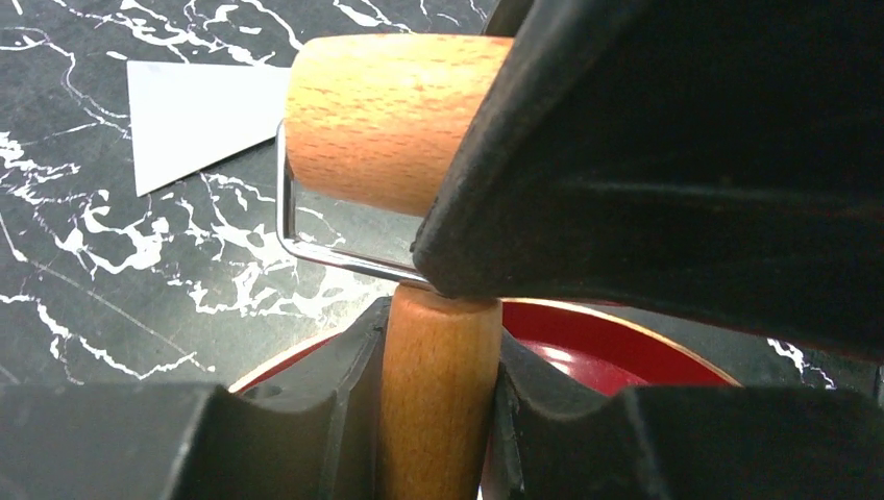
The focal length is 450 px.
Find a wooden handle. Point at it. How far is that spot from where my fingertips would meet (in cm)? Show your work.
Where the fingertips would meet: pixel (426, 308), depth ≈ 14.9 cm
Wooden handle: pixel (388, 91), depth ≈ 6.0 cm
Forward = object depth - fingertip depth = 6.0 - 14.9 = -8.9 cm
Right of the fingertips ≈ -0.4 cm
Down from the fingertips ≈ -4.0 cm
Distance = sqrt(forward^2 + right^2 + down^2) = sqrt((-8.9)^2 + (-0.4)^2 + (-4.0)^2) = 9.8 cm
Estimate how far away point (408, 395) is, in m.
0.079
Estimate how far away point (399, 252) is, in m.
0.211
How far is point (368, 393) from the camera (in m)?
0.086
